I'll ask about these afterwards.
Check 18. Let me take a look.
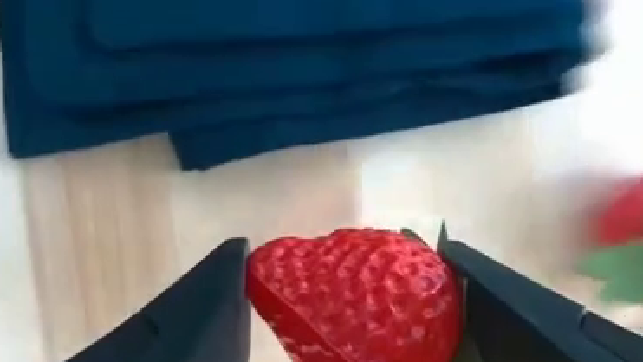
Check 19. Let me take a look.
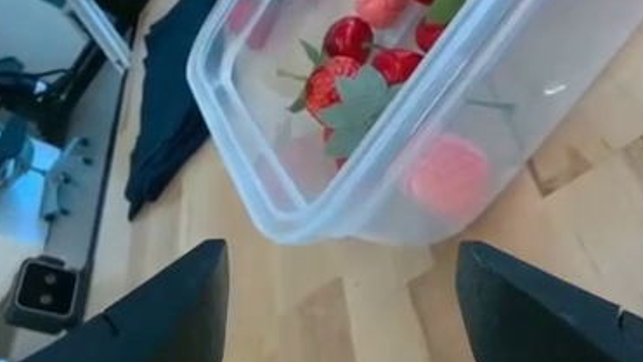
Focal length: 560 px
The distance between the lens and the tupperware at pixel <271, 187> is 176 mm.
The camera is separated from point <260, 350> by 259 mm.
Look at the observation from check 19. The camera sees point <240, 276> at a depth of 298 mm.
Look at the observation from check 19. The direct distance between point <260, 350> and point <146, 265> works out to 171 mm.
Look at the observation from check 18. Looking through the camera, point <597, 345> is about 68 mm away.
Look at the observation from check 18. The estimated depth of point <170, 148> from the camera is 138 mm.
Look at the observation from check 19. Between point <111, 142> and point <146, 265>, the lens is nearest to point <146, 265>.
